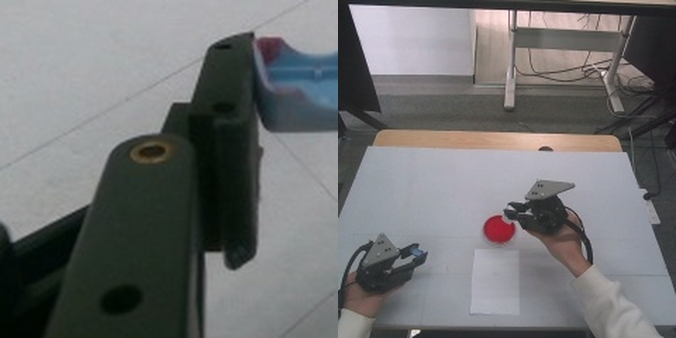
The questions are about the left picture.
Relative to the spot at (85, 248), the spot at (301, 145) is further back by nine centimetres.
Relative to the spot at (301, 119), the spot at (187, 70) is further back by eight centimetres.
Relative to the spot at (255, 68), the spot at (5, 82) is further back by eight centimetres.
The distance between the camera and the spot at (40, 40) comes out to nineteen centimetres.
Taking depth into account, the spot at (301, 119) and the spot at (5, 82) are twelve centimetres apart.
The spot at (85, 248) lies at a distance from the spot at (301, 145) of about eleven centimetres.
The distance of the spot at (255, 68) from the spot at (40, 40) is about eleven centimetres.
